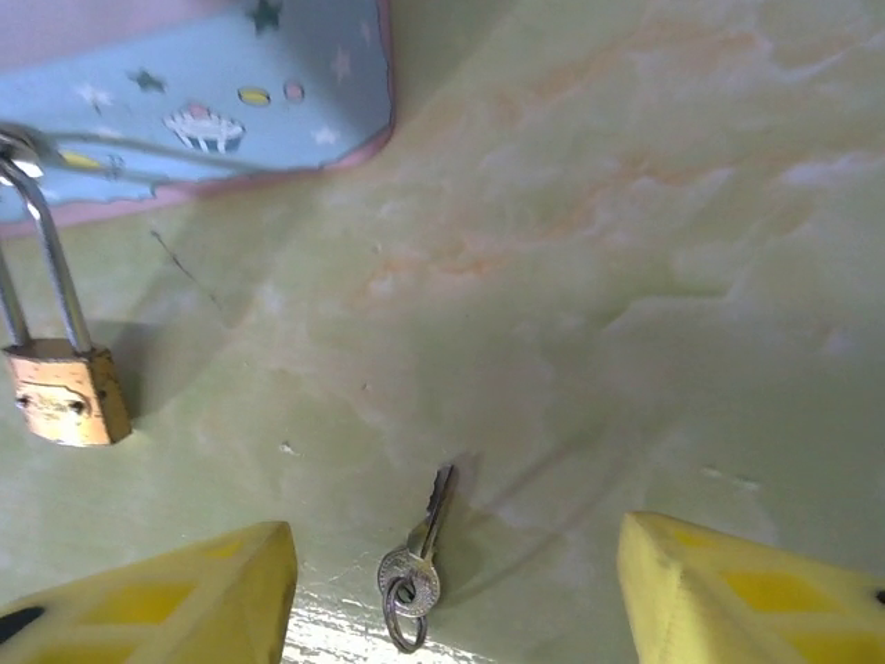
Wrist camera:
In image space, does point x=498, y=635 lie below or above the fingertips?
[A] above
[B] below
[B] below
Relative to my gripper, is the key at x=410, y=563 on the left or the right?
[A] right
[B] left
[B] left
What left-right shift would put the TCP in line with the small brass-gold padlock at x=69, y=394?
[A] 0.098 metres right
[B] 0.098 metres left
[B] 0.098 metres left
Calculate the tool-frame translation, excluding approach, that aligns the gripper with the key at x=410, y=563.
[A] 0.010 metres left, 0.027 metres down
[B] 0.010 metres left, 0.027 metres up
[A] 0.010 metres left, 0.027 metres down
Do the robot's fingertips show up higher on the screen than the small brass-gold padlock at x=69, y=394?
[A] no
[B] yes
[A] no
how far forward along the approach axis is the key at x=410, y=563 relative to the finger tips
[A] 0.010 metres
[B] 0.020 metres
[B] 0.020 metres
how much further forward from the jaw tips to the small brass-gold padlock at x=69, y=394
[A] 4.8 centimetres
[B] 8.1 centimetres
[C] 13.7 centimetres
[A] 4.8 centimetres
